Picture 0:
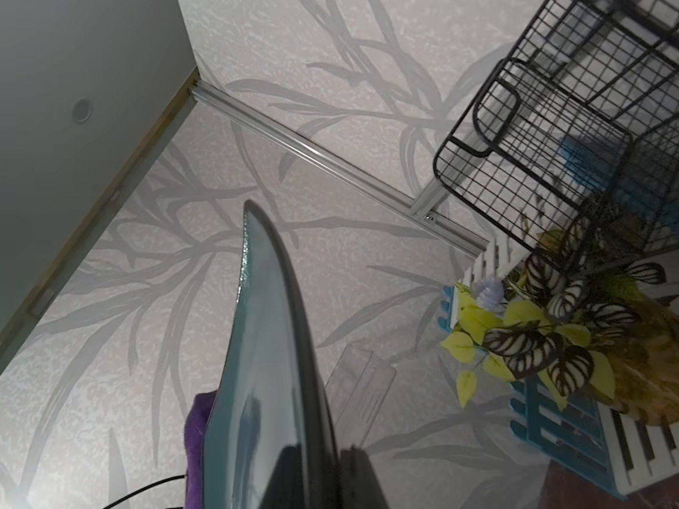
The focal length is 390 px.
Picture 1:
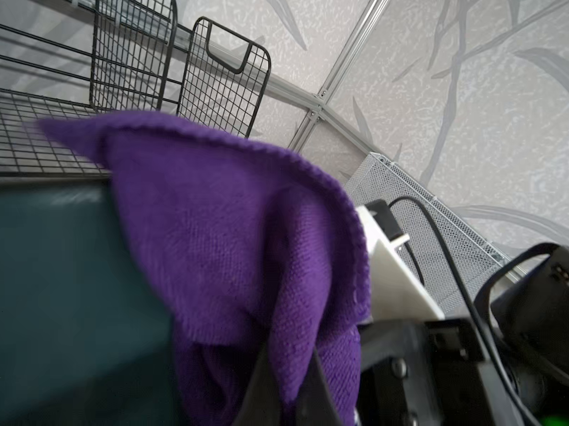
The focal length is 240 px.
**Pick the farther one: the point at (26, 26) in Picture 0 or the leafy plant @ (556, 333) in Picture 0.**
The point at (26, 26) in Picture 0.

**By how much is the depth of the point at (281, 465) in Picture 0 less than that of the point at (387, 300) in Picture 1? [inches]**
3.4 inches.

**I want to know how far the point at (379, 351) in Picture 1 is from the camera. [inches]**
~4.7 inches.

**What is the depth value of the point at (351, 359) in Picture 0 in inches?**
~31.0 inches.

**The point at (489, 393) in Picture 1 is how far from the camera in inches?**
~4.2 inches.

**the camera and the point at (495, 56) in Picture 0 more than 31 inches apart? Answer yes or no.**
No.

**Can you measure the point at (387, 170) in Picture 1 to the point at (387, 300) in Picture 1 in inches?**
~19.9 inches.

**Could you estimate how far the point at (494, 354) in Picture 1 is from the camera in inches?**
~4.4 inches.

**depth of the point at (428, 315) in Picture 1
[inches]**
~5.9 inches.

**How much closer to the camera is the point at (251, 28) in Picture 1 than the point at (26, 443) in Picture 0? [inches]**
8.6 inches.

